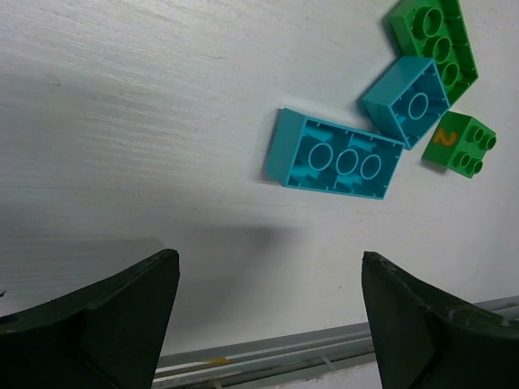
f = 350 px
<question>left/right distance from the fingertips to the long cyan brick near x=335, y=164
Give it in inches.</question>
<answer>1.2 inches right</answer>
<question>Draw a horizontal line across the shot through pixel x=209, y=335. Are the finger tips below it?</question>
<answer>No</answer>
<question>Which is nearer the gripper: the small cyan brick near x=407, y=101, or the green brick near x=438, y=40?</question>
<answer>The small cyan brick</answer>
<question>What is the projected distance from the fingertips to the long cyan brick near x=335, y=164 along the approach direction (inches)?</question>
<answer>1.7 inches</answer>
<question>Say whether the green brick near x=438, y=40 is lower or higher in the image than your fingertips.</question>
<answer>Higher</answer>
